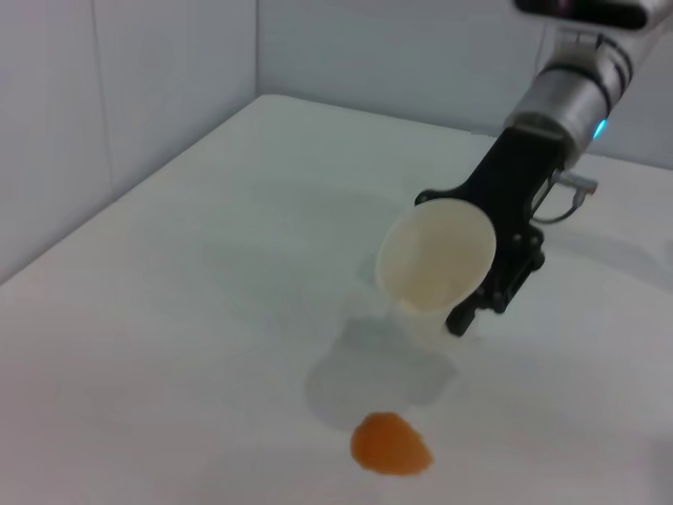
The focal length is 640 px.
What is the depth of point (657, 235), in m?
0.705
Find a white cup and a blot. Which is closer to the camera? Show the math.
White cup: pixel (437, 251), depth ≈ 36.0 cm
Blot: pixel (386, 446), depth ≈ 41.0 cm
Comparison: 36.0 < 41.0
Closer: white cup
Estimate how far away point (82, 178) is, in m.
0.576
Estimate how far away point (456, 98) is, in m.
0.867
